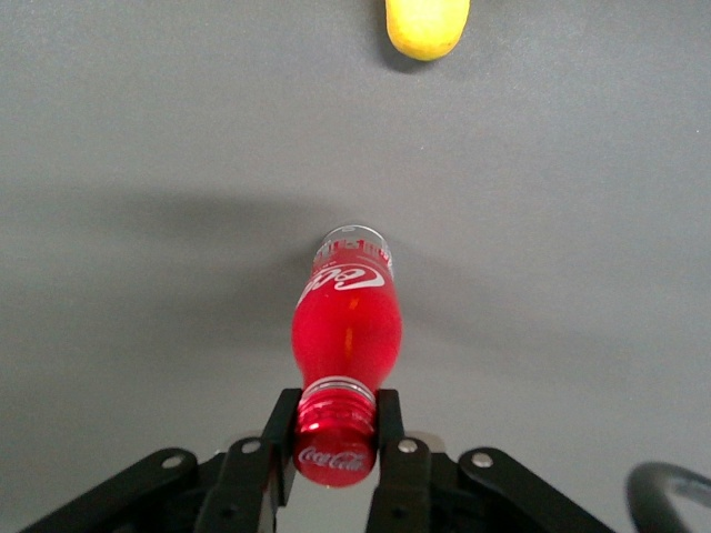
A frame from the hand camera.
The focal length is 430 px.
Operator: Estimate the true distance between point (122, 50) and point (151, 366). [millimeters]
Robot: About 214 mm
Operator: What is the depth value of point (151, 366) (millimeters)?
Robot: About 317 mm
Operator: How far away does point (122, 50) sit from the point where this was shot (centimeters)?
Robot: About 24.9 cm
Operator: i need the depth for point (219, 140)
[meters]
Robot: About 0.266 m
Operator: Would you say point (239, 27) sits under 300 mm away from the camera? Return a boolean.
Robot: True
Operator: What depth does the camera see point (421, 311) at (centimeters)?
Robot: About 30.6 cm
